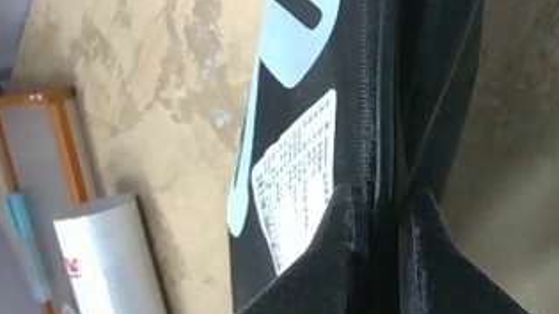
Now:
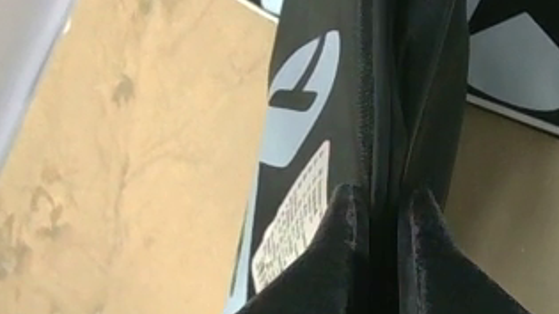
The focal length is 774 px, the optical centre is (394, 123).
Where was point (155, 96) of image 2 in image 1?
out of view
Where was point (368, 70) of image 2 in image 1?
moved
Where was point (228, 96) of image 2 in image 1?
out of view
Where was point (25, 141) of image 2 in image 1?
out of view
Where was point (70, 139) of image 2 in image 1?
out of view
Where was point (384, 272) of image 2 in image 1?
on the gripper
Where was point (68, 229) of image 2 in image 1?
out of view
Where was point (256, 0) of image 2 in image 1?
out of view
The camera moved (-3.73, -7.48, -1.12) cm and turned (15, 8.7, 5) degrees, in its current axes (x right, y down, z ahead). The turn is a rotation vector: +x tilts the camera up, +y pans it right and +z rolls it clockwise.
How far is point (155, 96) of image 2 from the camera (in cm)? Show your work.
Same point in image 1: out of view, so can't triangulate
Depth ≈ 45.3 cm
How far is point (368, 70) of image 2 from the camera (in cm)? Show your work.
Same point in image 1: it moved, so can't triangulate
Depth ≈ 13.0 cm
